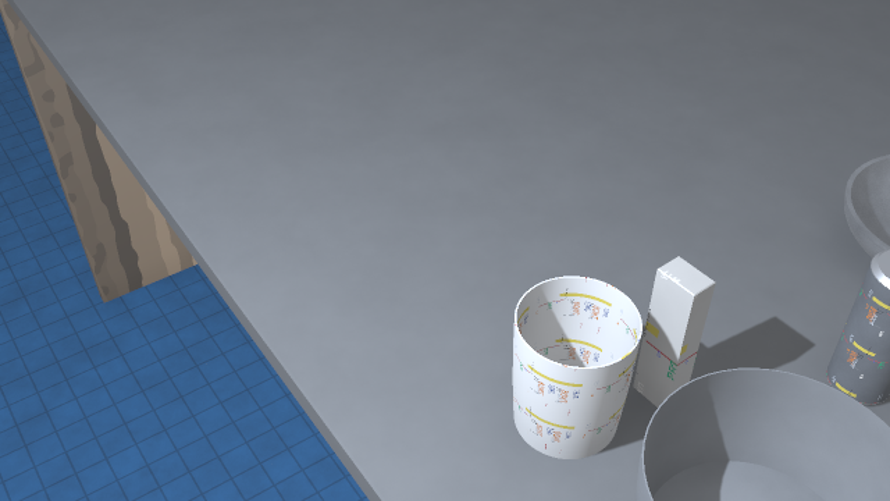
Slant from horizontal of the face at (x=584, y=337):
87 degrees
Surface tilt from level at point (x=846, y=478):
80 degrees
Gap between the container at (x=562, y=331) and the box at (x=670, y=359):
2.1 cm
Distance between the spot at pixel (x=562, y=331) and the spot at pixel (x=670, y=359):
9.0 cm
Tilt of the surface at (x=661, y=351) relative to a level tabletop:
90 degrees
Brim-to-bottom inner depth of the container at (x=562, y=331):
11.3 cm
